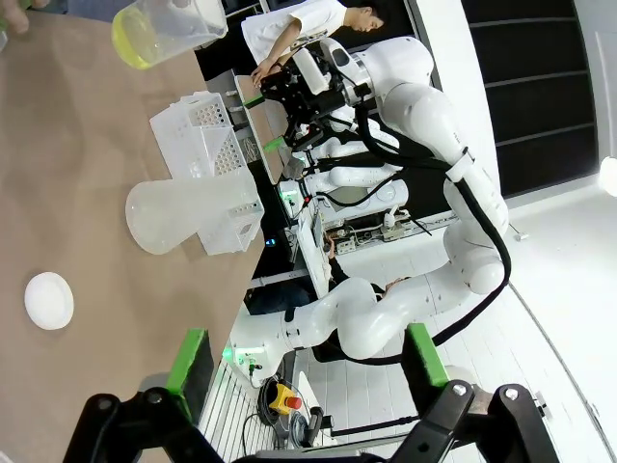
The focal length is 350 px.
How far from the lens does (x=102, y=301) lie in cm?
33.2

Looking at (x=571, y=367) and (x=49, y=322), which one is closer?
(x=49, y=322)

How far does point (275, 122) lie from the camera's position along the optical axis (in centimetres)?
221.2

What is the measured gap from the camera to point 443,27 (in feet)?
12.13

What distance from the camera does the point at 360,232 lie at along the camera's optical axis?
517.7cm

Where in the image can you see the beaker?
(159, 29)

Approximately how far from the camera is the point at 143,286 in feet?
1.35

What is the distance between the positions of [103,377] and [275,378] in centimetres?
80.0

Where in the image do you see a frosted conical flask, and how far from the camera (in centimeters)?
(178,213), 41.3 centimeters

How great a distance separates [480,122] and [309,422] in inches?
178.89

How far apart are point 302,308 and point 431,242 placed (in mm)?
4244

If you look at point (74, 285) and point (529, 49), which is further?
point (529, 49)

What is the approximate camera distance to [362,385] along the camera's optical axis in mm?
3069

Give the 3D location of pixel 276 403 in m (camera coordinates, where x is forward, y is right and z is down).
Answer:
(0.961, -0.090, 0.495)

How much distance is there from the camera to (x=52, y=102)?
0.30 meters

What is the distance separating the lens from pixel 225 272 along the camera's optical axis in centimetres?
67.9

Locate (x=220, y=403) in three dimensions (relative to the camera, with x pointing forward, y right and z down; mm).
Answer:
(749, -205, 394)

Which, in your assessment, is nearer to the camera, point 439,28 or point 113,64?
point 113,64

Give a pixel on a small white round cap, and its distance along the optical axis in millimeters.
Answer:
(48,300), 250 millimeters

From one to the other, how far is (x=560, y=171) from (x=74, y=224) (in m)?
6.16
